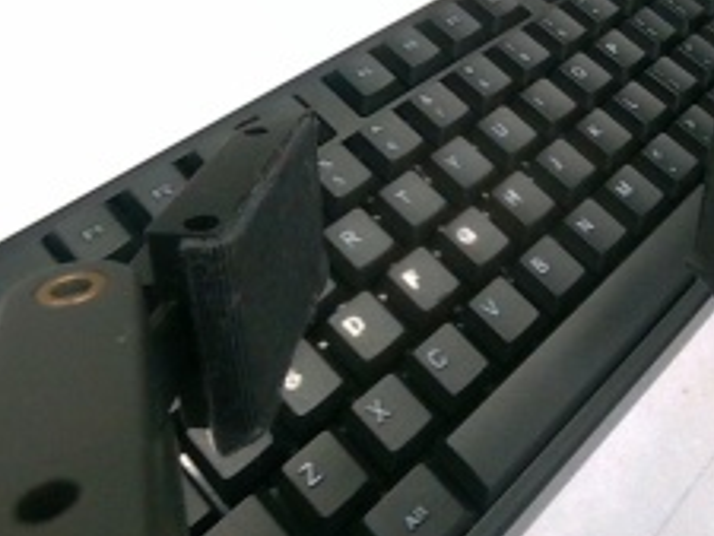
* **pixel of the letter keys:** (429, 277)
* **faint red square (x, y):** Not visible.
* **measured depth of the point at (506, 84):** 204 mm.
